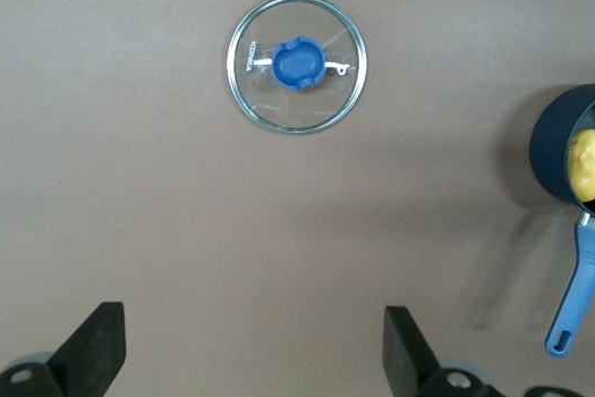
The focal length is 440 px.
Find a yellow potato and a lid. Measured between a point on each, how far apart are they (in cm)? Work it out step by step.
Yellow potato: pixel (594, 159), depth ~ 51.8 cm
Lid: pixel (297, 57), depth ~ 50.7 cm
Offset across the image ~ 37.3 cm
Depth offset = 51.8 - 50.7 = 1.1 cm
Straight-line distance = sqrt(offset across the image**2 + depth offset**2) = sqrt(37.3**2 + 1.1**2) = 37.3 cm
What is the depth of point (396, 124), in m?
0.570
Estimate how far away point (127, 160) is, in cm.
56.8
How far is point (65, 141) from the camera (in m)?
0.562
